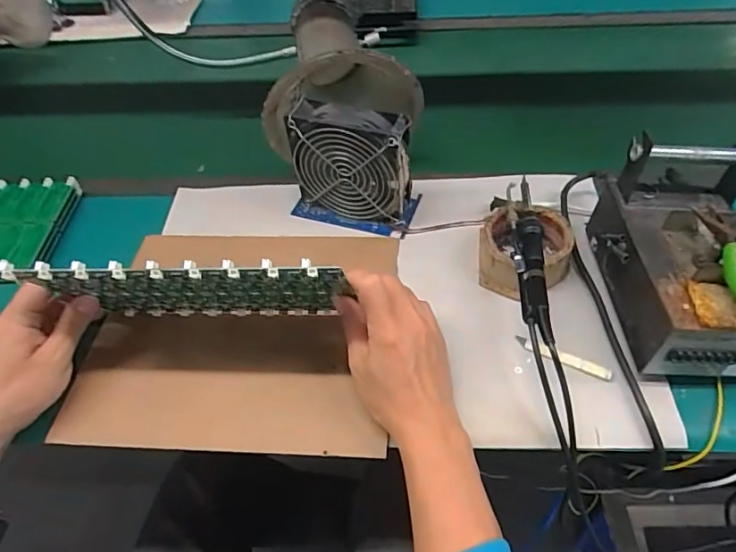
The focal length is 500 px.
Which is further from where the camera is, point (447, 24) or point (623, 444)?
point (447, 24)

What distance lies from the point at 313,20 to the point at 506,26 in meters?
0.419

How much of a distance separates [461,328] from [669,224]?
20.4 centimetres

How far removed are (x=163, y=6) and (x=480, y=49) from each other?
622mm

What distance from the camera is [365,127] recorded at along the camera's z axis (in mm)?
469

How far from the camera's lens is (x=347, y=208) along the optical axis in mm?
551

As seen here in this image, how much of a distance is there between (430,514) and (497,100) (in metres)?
0.572

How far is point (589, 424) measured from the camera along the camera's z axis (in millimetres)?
398

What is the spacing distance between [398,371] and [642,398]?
21.1cm

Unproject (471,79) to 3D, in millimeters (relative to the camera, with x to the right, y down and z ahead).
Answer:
(150, -284, 719)

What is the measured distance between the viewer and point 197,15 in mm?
949

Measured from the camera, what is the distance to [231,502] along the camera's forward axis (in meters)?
0.621

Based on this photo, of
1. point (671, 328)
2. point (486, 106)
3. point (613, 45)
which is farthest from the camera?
point (613, 45)

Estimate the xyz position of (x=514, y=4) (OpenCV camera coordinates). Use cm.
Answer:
(29.5, -54.7, 99.8)

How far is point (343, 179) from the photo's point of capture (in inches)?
20.43

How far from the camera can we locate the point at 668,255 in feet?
1.350

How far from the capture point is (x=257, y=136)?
71.6cm

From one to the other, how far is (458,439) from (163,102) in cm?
67.4

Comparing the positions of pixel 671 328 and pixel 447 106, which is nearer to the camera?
pixel 671 328

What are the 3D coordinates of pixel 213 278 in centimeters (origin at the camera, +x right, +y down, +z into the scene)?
(-11.3, 0.2, 37.2)

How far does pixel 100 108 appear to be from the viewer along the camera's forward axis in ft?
2.535

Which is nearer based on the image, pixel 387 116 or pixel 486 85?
pixel 387 116

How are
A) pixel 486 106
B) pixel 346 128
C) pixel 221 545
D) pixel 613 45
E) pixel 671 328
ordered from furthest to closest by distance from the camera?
pixel 613 45
pixel 486 106
pixel 221 545
pixel 346 128
pixel 671 328
